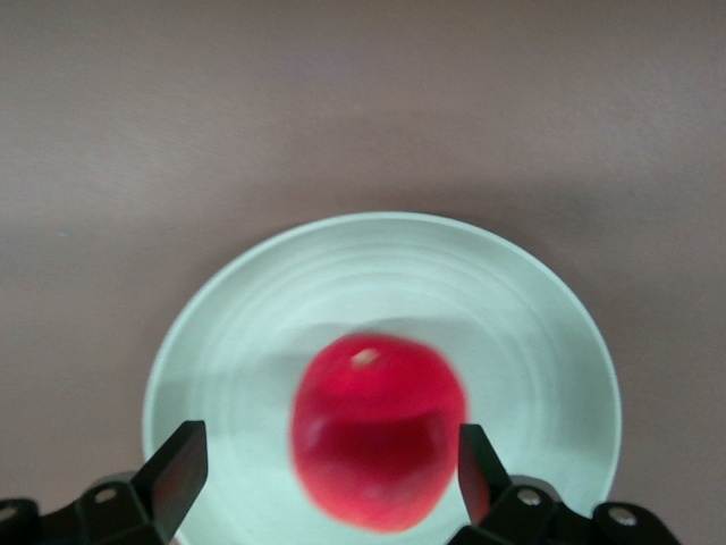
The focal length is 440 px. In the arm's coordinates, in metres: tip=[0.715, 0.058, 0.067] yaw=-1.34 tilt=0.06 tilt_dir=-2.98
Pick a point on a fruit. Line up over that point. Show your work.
Fruit: at (379, 408)
Spot straight below the gripper: (341, 397)
Gap right in the image ≈ 0.018 m
Gap up in the image ≈ -0.004 m
Image right, in the arm's axes = (cos(yaw), sin(yaw)) = (cos(-1.34), sin(-1.34)) = (0.229, -0.973)
Image up, in the arm's axes = (-sin(yaw), cos(yaw)) = (0.973, 0.229)
Move = gap right × image right + gap up × image up = 0.018 × (0.229, -0.973) + (-0.004) × (0.973, 0.229) = (0.000, -0.018) m
New position = tip + move = (0.715, 0.058) + (0.000, -0.018) = (0.715, 0.040) m
Distance to move = √(0.000² + (-0.018)²) = 0.018 m
Lined up before moving (within 0.02 m)? 0.018 < 0.02, so yes
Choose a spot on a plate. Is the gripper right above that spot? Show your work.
Plate: at (437, 281)
Spot straight below the gripper: (341, 397)
Gap right in the image ≈ 0.047 m
Gap up in the image ≈ 0.047 m
Image right, in the arm's axes = (cos(yaw), sin(yaw)) = (cos(-1.34), sin(-1.34)) = (0.229, -0.973)
Image up, in the arm's axes = (-sin(yaw), cos(yaw)) = (0.973, 0.229)
Move = gap right × image right + gap up × image up = 0.047 × (0.229, -0.973) + 0.047 × (0.973, 0.229) = (0.056, -0.035) m
New position = tip + move = (0.715, 0.058) + (0.056, -0.035) = (0.771, 0.023) m
Distance to move = √(0.056² + (-0.035)²) = 0.066 m
Lined up (within 0.02 m)? 0.066 ≥ 0.02, so no
